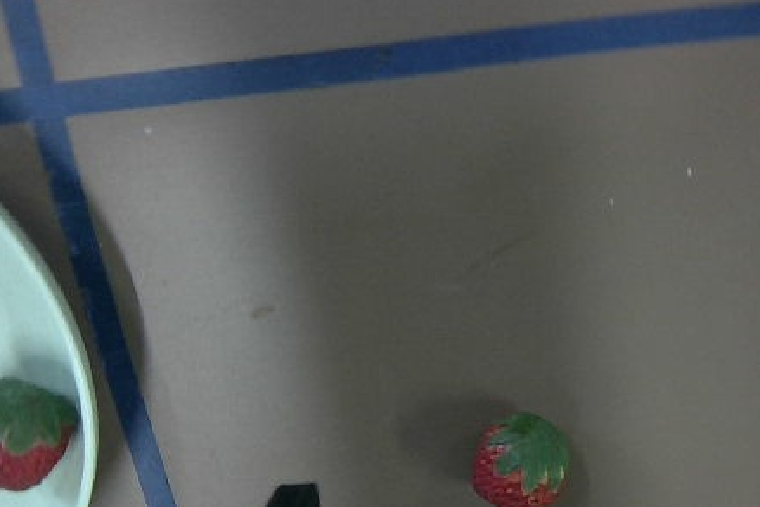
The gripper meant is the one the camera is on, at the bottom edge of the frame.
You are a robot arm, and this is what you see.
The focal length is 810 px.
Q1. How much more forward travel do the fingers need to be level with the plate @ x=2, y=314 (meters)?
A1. About 0.091 m

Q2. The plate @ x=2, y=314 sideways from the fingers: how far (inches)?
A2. Left by 6.6 in

